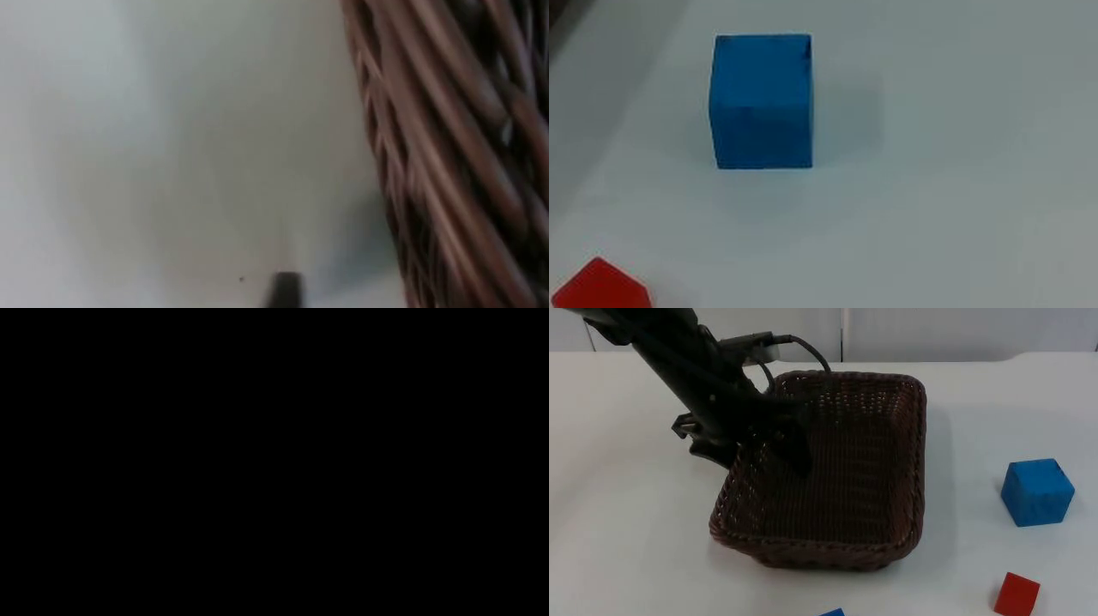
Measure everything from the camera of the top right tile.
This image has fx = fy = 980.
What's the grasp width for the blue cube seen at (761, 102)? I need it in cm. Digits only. 4.9
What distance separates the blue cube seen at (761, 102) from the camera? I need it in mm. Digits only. 469
